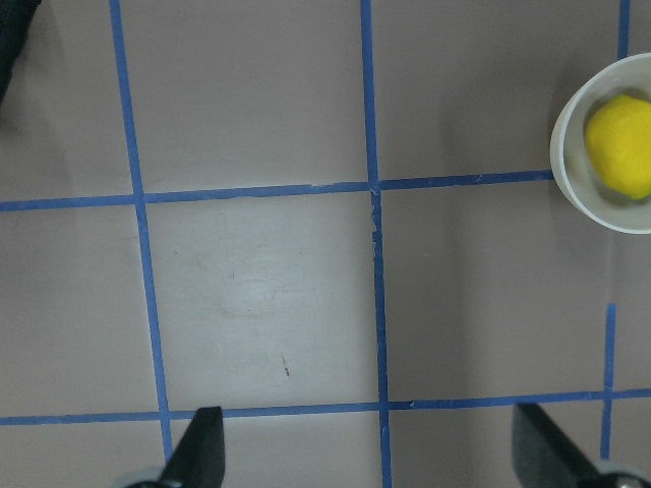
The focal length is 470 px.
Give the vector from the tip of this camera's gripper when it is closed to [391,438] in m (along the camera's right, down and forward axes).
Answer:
(0.057, 0.155, 0.360)

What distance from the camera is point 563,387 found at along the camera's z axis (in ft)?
1.66

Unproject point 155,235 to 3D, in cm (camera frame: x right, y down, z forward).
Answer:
(-17.9, -1.1, 48.8)

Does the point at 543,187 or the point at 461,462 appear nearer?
the point at 543,187

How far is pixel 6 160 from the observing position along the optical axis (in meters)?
0.48

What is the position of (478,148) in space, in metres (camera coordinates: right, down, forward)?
(0.149, -0.096, 0.467)

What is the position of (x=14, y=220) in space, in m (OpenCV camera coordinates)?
(-0.325, -0.027, 0.488)

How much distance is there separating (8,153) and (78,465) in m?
0.35

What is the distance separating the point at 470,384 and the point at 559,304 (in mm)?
126

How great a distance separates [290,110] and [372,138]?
86 mm

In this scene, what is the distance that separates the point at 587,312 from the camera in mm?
492

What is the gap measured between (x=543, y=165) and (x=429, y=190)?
11.5cm

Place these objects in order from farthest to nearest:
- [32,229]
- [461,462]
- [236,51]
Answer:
[461,462] → [32,229] → [236,51]

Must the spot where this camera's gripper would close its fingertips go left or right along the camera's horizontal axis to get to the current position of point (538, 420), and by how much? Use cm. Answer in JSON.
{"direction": "right", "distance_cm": 4.6}

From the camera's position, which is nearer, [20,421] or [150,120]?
[150,120]

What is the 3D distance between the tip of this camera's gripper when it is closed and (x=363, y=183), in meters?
0.34

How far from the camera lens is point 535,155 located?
18.39 inches

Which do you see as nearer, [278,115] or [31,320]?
[278,115]

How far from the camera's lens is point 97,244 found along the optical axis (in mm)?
491

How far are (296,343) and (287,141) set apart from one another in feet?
0.69

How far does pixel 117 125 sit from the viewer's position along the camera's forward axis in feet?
1.54

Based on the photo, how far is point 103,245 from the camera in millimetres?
491

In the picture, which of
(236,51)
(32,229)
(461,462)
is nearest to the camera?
(236,51)

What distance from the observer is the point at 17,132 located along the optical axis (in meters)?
0.47

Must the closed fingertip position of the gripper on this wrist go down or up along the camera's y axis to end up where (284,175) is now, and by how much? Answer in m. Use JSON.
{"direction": "up", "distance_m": 0.129}

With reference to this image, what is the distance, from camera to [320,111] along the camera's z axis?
0.46m

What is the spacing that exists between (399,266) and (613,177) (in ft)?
0.69
